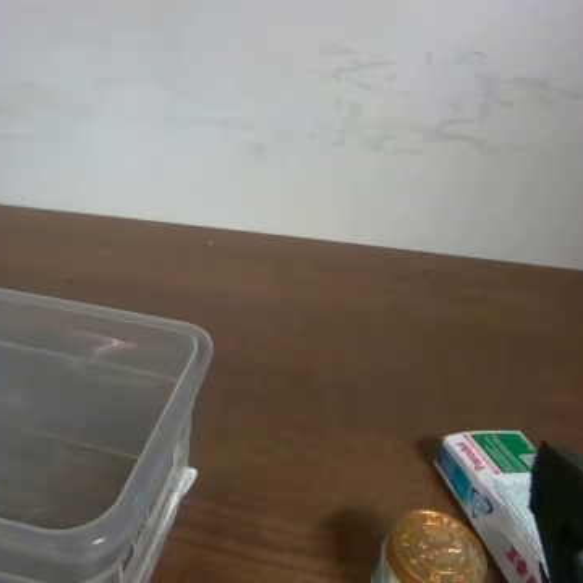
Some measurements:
1. Suppose the lens faces north horizontally: is the container seen at (x=41, y=382) more to the east or west of the image centre?
West.
2. Turning the photo upside down by spinning it 180 degrees, on which side would the gold-capped jar appear, right or left?
Left.
3. Which way must the camera pan, left or right, for the gold-capped jar to arrive at the middle of the frame?
Right.
